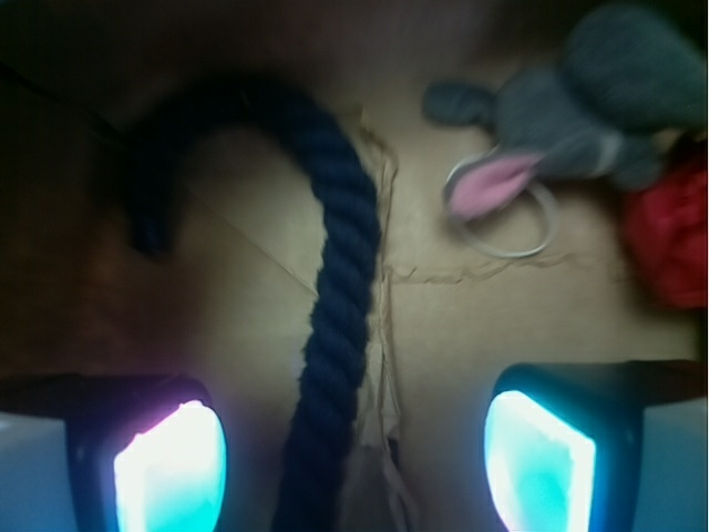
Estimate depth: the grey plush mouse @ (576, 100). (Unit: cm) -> 9.3
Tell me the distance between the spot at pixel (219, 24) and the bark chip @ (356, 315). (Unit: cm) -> not in the image
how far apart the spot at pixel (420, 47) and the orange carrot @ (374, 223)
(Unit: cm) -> not in the image
